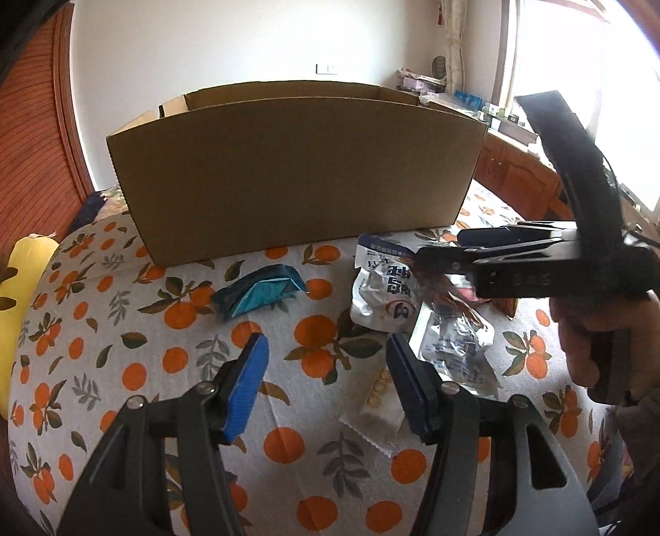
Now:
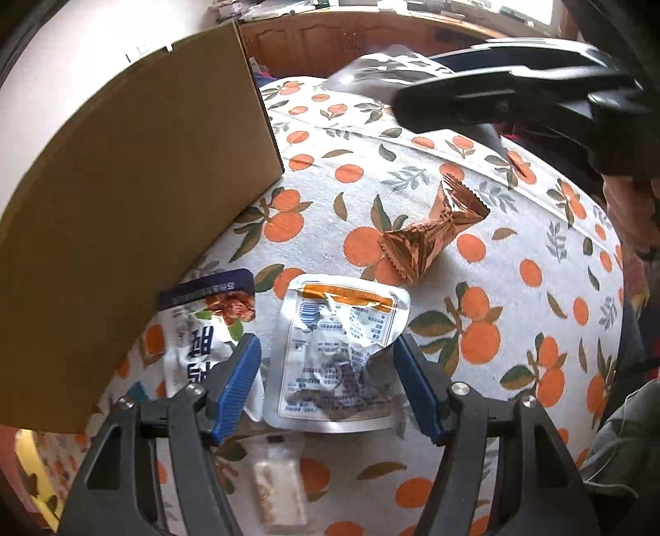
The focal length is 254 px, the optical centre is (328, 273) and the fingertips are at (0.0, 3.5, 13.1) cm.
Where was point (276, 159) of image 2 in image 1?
[456, 213]
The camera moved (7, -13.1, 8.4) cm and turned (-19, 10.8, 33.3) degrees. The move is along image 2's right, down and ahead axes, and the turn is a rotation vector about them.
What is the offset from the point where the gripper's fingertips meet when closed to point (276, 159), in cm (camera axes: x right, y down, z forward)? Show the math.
In image 1: (456, 213)
Lens distortion: too large to triangulate
Depth by eye ≈ 16.3 cm
Right of the camera ≈ -3.6 cm
Down from the camera ≈ -8.0 cm
Offset = (right, down, depth) − fingertips = (-3.6, -8.0, 16.3) − (0.0, 3.5, 13.1) = (-3.6, -11.5, 3.2) cm
Between the fingers? no
